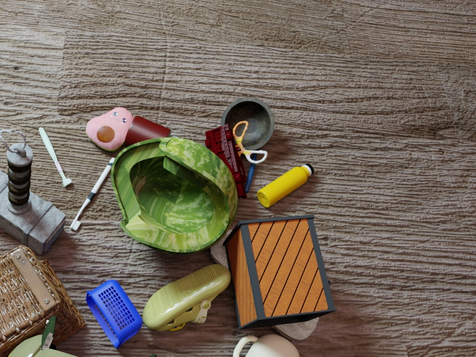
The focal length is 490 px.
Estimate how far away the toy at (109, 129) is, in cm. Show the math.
Edge pixels: (85, 127), (129, 127)
Physical size across the line of sight ~ 9.8 cm
Size in pixels = 129 - 85 = 44 px
Distance = focal length * physical size / size in pixels = 490 * 9.8 / 44 = 109.1 cm
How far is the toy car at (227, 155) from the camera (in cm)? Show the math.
Edge pixels: (215, 128), (239, 197)
Physical size across the line of sight ~ 16.1 cm
Size in pixels = sqrt((239 - 215)**2 + (197 - 128)**2) = 73 px
Distance = focal length * physical size / size in pixels = 490 * 16.1 / 73 = 108.1 cm
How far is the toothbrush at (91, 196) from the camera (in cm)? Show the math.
Edge pixels: (112, 157), (72, 231)
Physical size across the line of sight ~ 18.0 cm
Size in pixels = sqrt((112 - 72)**2 + (231 - 157)**2) = 84 px
Distance = focal length * physical size / size in pixels = 490 * 18.0 / 84 = 105.0 cm
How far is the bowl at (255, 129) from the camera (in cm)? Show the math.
Edge pixels: (232, 102), (269, 139)
Physical size across the line of sight ~ 12.1 cm
Size in pixels = sqrt((269 - 232)**2 + (139 - 102)**2) = 52 px
Distance = focal length * physical size / size in pixels = 490 * 12.1 / 52 = 114.0 cm
